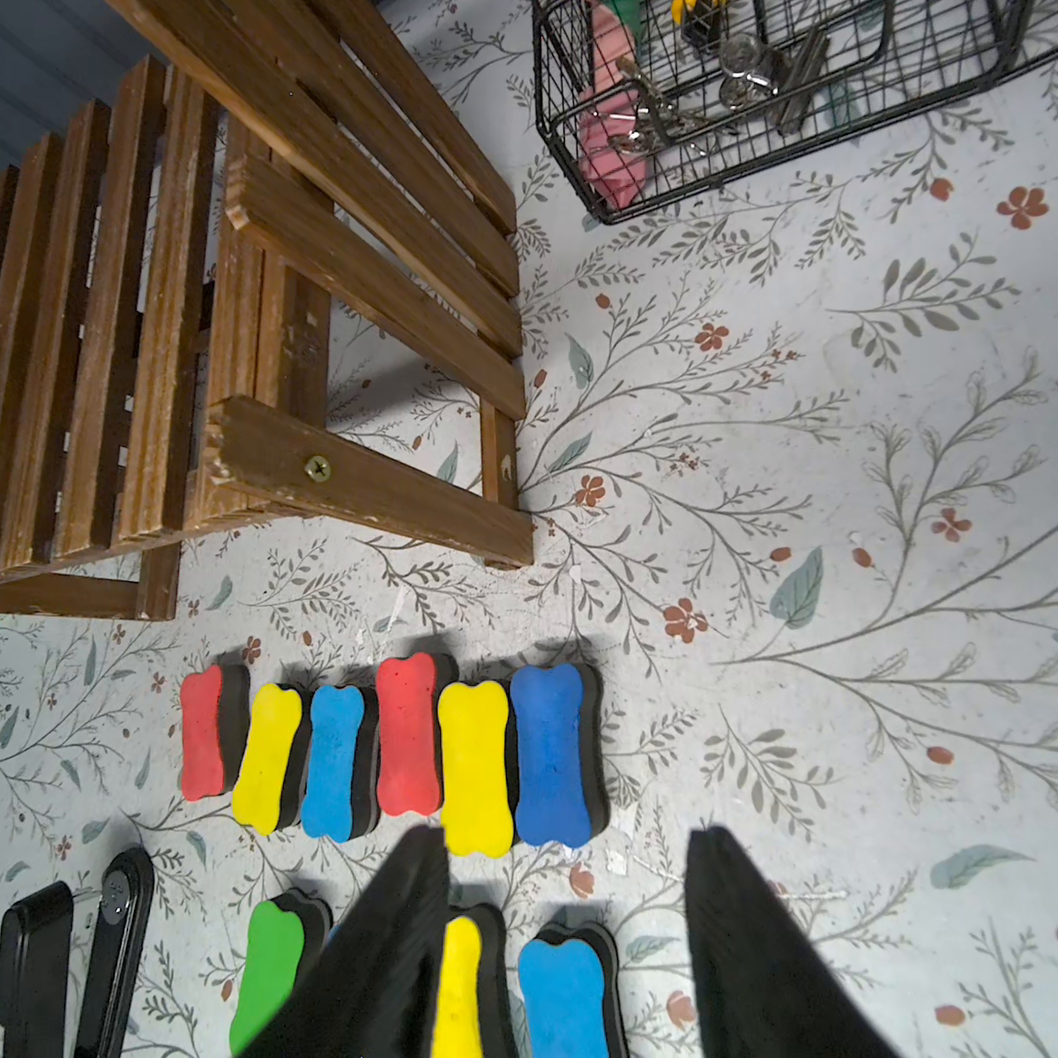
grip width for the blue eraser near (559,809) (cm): 3.5
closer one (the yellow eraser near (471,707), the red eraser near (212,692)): yellow eraser
